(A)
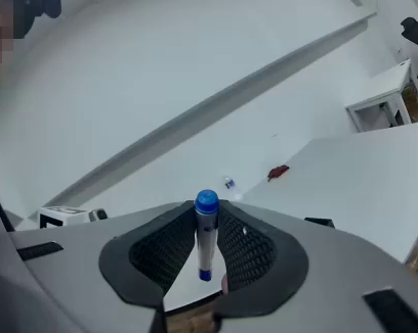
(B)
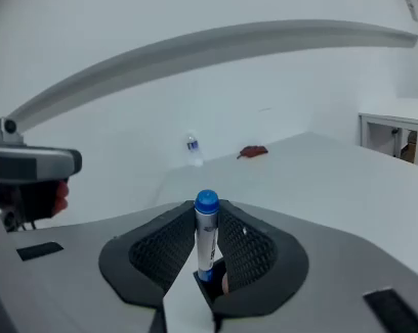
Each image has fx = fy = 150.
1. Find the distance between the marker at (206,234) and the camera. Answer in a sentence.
The depth is 0.119 m.
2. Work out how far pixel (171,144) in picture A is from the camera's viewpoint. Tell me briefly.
1.000 m.
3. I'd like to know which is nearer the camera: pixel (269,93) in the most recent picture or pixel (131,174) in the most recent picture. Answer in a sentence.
I'd say pixel (269,93) in the most recent picture.
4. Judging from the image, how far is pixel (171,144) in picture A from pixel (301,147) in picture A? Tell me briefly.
Looks like 0.996 m.
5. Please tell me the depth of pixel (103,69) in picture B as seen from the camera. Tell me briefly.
Looks like 0.608 m.
